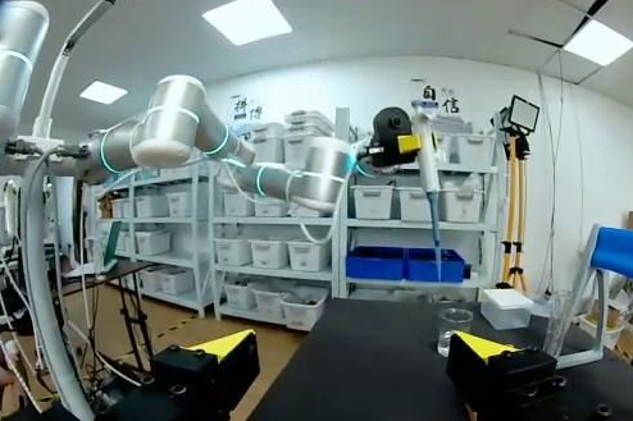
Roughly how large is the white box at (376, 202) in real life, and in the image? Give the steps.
Actual size ≈ 24.9 cm
Edges: (355, 202), (391, 202)
Size in the image = 391 − 355 = 36 px
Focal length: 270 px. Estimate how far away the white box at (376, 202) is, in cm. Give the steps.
Depth = focal length × actual size ÷ size in the image = 270 × 24.9 ÷ 36 = 186.8 cm
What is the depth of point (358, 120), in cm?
238.2
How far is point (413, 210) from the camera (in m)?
1.808
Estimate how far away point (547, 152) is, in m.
2.104
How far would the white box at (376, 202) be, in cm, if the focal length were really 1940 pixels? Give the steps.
Depth = focal length × actual size ÷ size in the image = 1940 × 24.9 ÷ 36 = 1341.8 cm
